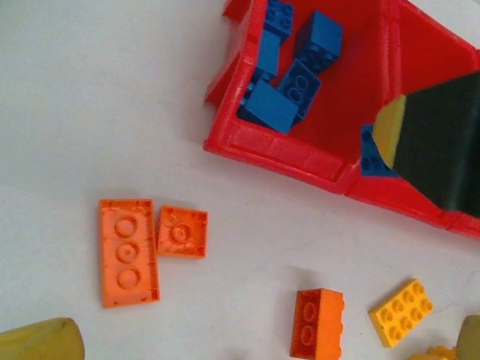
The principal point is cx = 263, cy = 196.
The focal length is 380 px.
1. pos of the small orange square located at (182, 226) relative to cam, x right, y down, z forward, in millimetres
(-53, 20, 250)
